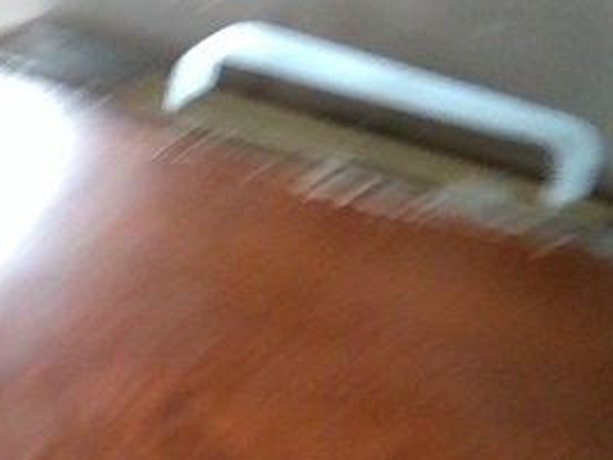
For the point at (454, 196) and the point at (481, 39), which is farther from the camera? point at (481, 39)
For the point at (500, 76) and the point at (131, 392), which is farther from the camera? point at (500, 76)
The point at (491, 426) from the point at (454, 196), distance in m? 0.088
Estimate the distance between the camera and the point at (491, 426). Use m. 0.336
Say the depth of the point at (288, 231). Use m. 0.309
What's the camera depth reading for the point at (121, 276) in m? 0.308
